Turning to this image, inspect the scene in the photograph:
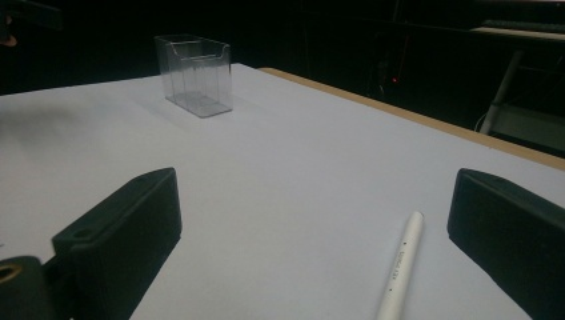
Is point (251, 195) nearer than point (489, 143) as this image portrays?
Yes

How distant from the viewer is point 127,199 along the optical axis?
0.070m

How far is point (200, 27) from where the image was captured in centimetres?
107.5

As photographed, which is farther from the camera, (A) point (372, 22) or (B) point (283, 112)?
(A) point (372, 22)

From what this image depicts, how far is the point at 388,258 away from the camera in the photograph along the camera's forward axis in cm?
22.1

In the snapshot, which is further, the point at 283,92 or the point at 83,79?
the point at 83,79

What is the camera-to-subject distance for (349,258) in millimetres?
219

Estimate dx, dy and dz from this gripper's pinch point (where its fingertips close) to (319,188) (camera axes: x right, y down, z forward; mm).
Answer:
(29, 20, 183)

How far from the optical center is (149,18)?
3.023 ft

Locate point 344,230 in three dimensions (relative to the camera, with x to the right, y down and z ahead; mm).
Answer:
(54, 59, 246)

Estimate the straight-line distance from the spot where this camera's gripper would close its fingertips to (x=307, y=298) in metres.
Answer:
0.112

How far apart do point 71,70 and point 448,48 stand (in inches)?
73.98

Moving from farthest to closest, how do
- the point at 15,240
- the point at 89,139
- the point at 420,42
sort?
the point at 420,42 > the point at 89,139 > the point at 15,240

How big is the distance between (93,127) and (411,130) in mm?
453

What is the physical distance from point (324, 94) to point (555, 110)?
157.6 centimetres

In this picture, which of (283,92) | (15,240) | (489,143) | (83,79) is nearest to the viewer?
(15,240)

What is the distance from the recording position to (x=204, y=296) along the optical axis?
0.611 ft

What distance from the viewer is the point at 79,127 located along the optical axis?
1.282 ft

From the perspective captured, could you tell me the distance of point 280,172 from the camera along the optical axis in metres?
0.319

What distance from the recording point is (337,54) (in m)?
1.709

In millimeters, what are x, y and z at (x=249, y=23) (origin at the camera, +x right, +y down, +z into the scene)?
(-139, -605, 1268)

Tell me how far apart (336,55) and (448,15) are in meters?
0.701

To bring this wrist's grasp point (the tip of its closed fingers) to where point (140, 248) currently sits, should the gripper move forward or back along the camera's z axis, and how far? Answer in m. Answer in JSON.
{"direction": "back", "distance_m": 0.043}

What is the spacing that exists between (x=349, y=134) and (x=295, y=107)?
12.5cm

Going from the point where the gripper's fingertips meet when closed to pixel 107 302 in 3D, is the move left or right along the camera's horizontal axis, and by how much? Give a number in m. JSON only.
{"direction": "left", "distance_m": 0.044}

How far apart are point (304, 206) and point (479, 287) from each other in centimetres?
14.4

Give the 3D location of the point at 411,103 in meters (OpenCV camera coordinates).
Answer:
(0.924, -0.411, 2.053)
